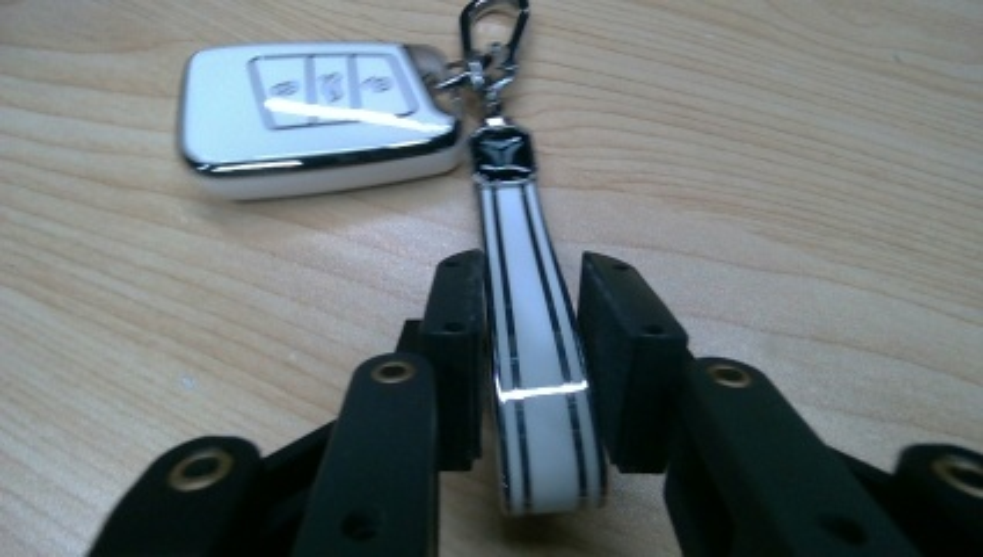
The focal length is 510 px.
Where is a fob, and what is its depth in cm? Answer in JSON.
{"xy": [316, 117], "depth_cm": 11.8}
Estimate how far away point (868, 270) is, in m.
0.12
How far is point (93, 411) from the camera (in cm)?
10.5
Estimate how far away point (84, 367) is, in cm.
10.9
